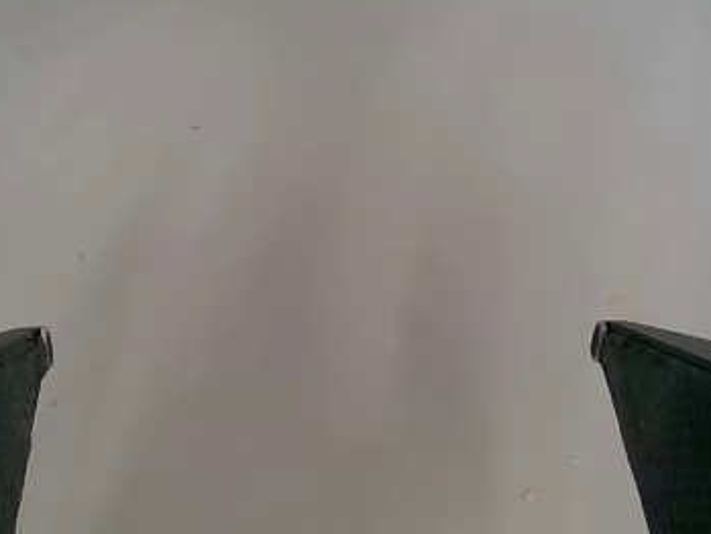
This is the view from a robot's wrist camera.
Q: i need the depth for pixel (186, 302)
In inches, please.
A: 7.5
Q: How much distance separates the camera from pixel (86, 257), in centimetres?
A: 19.6
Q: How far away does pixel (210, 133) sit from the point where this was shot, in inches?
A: 9.1
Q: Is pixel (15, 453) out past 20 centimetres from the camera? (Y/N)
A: N.
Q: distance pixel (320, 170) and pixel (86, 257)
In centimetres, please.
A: 6.9
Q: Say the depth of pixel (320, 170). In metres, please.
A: 0.226
